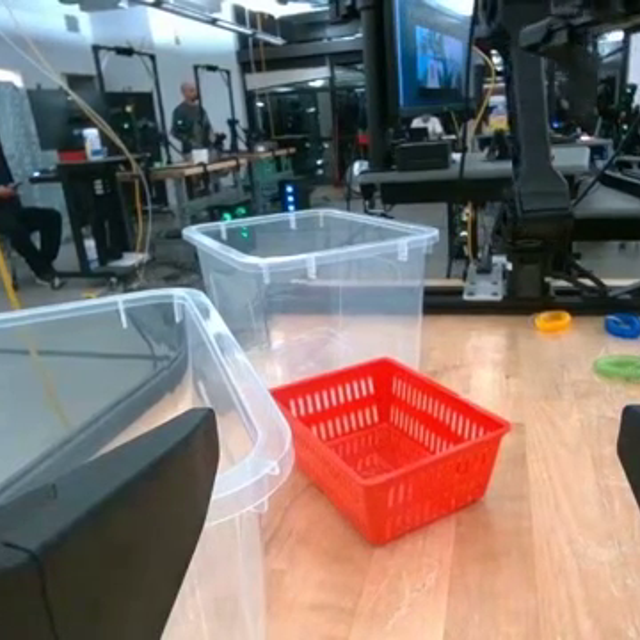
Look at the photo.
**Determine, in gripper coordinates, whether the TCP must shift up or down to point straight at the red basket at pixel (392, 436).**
down

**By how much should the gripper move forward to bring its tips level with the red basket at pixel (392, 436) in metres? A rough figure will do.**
0.30 meters

